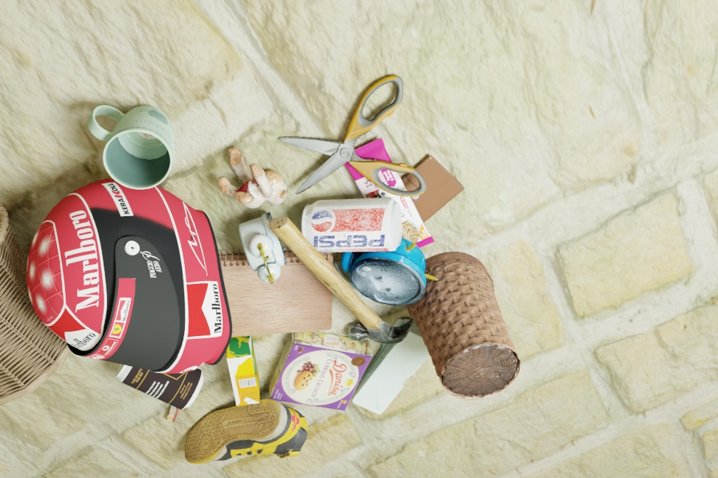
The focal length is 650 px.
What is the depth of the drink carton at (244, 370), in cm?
112.4
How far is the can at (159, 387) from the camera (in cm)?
108.7
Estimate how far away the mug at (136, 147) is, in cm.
84.2
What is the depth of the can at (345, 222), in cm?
96.3
